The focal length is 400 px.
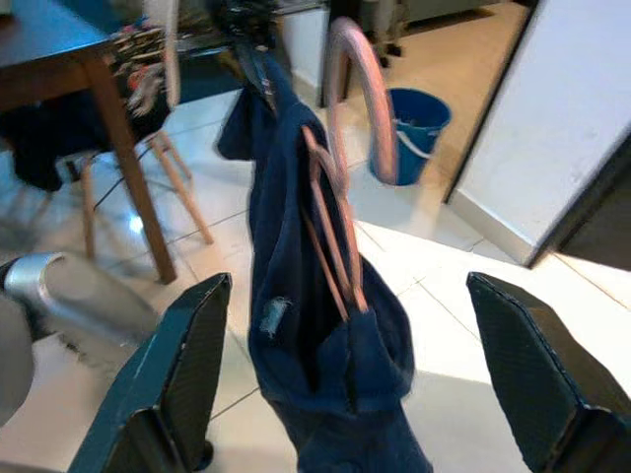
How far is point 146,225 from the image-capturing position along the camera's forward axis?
3.092 ft

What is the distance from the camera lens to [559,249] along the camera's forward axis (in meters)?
1.213

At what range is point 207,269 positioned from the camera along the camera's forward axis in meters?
1.147

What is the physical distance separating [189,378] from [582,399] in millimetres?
71

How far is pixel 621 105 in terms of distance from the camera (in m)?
0.878

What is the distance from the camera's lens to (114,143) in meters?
0.787

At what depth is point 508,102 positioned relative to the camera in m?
1.065

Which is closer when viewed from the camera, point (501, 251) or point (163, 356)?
point (163, 356)

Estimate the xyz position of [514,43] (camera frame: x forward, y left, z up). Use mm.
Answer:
(1001, -501, 463)

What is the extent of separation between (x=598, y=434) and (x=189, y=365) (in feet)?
0.244

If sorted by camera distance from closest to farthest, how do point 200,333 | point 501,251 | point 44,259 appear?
point 200,333 < point 44,259 < point 501,251

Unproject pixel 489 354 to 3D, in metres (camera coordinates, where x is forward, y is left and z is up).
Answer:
(0.103, -0.045, -0.033)

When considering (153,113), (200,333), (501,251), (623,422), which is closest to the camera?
(623,422)

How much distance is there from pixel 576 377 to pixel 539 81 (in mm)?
1116

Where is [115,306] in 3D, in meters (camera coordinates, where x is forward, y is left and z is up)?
(0.439, 0.222, -0.089)

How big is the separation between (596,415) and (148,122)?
97.0 cm

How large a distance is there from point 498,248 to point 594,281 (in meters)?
0.281

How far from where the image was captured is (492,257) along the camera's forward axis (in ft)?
4.051

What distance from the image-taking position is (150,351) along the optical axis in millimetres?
77

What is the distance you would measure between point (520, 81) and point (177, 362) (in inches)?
45.92

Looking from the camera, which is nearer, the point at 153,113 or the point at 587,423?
the point at 587,423

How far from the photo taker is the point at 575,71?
3.022 ft

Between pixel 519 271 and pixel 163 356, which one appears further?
pixel 519 271
